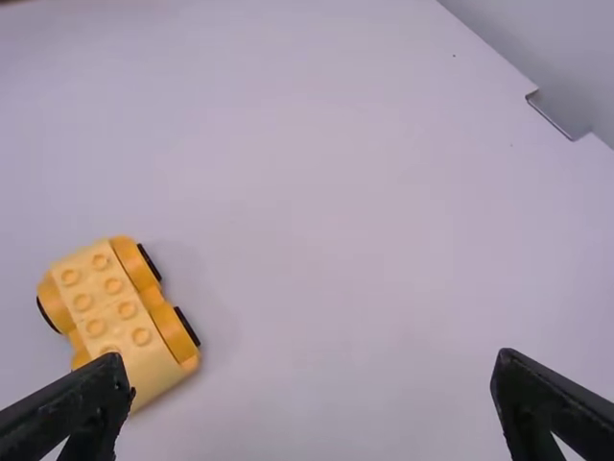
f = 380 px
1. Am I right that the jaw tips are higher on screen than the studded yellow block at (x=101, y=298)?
no
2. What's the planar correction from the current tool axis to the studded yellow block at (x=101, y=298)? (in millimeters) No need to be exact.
left by 106 millimetres and down by 39 millimetres
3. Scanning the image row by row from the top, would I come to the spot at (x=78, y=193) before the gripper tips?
yes
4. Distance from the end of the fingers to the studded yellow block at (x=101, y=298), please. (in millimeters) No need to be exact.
142 millimetres
